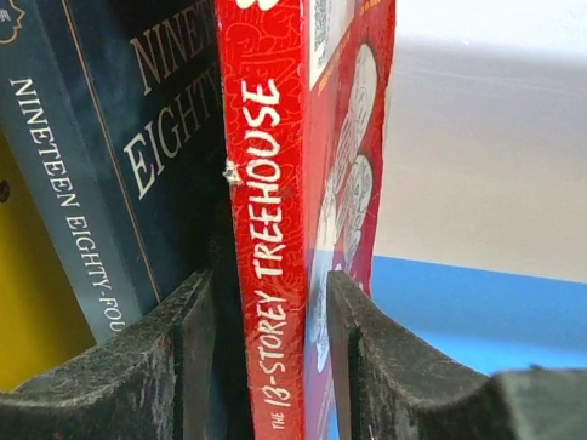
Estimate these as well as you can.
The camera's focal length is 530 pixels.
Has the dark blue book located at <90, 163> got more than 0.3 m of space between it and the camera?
no

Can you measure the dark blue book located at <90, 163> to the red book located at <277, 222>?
0.039 m

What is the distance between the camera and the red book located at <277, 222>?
0.109 m

